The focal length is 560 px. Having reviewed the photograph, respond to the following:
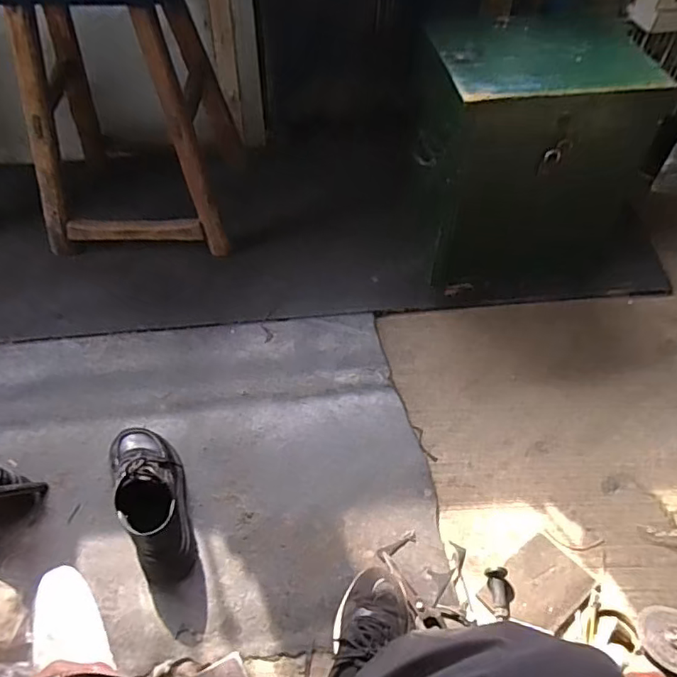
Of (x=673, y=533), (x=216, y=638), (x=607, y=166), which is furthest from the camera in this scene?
(x=607, y=166)

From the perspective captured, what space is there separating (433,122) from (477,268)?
0.864 ft

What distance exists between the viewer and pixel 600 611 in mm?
727

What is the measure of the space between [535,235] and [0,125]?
3.735ft

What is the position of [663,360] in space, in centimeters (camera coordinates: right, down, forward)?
(57.9, 4.4, 101.4)

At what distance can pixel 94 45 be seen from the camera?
111.7 centimetres

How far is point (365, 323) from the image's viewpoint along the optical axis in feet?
3.42

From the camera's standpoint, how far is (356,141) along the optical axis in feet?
4.31

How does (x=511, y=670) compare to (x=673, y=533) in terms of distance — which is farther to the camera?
(x=673, y=533)

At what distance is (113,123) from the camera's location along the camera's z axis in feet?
3.94

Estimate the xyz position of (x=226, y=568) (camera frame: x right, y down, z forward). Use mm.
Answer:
(-154, 318, 736)

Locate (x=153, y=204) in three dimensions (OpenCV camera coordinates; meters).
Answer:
(-0.423, -0.297, 1.338)

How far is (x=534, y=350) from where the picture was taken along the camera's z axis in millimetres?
1034

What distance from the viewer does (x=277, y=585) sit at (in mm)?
725

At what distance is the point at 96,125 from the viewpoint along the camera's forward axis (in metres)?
1.18

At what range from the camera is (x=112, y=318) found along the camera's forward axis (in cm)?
102.4

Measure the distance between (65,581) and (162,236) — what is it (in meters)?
0.79

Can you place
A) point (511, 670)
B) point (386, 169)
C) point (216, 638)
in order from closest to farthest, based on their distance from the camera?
1. point (511, 670)
2. point (216, 638)
3. point (386, 169)

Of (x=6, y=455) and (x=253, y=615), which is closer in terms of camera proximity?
(x=253, y=615)

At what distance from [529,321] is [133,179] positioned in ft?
2.92

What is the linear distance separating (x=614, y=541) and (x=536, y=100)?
0.66 meters

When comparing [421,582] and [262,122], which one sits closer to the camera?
[421,582]

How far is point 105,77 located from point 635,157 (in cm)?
97.1
